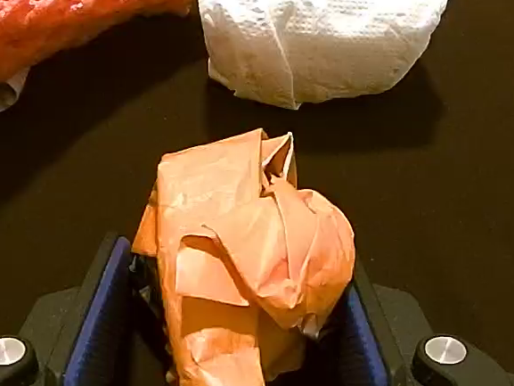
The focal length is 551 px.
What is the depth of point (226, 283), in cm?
8.7
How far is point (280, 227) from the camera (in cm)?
9.3
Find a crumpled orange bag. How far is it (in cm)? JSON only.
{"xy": [254, 277], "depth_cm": 8.6}
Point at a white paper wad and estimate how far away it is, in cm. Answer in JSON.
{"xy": [316, 36], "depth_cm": 13.5}
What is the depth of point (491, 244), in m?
0.120
